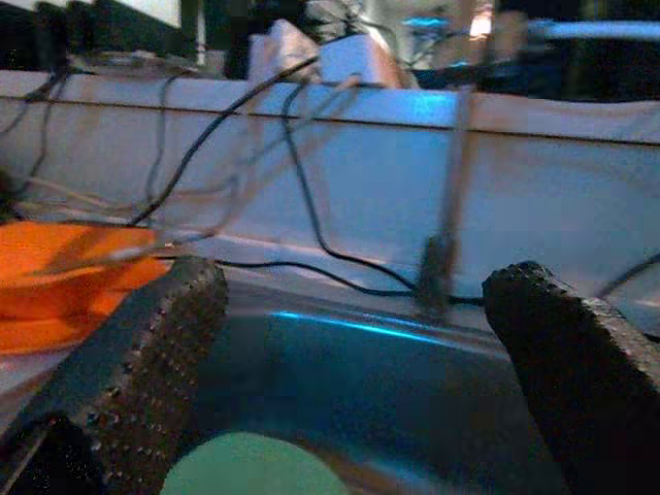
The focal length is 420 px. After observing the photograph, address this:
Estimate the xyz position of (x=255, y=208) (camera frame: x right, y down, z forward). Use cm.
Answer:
(-9.5, -4.3, 53.0)

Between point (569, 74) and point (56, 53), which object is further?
point (56, 53)

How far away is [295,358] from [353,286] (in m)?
0.110

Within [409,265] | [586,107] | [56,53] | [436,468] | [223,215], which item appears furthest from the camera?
[56,53]

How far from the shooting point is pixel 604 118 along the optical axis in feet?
1.213

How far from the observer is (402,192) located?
0.458 m

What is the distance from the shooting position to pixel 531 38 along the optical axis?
0.673 ft

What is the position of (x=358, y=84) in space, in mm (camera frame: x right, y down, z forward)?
(29, -159, 416)

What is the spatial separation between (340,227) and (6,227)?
14.39 inches

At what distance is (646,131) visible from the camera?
36.4cm

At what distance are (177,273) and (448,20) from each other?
7.93 inches

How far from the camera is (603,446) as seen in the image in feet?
0.216

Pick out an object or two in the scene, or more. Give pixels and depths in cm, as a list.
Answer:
- green plate (253, 470): 33.9 cm

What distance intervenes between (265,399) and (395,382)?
141 millimetres

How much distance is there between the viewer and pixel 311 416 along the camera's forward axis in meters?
0.448

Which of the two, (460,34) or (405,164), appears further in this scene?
(405,164)

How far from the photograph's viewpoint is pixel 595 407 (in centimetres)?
6.7

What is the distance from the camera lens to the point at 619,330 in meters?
0.067
